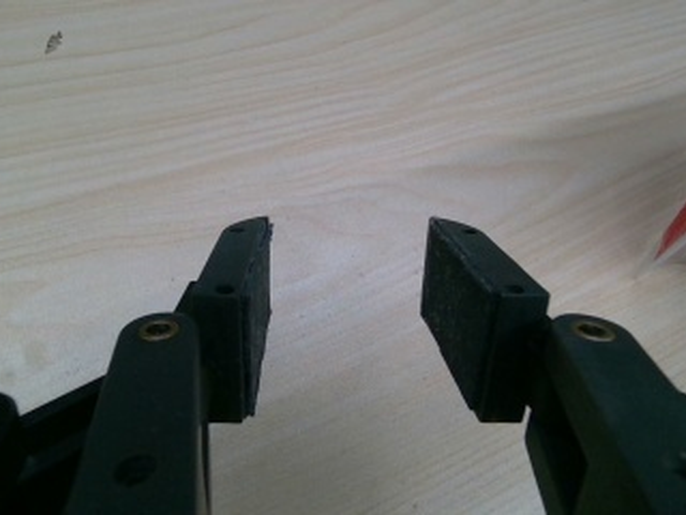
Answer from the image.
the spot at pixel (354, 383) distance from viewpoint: 5.7 inches
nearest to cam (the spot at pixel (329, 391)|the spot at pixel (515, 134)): the spot at pixel (329, 391)
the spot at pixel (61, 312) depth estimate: 5.5 inches
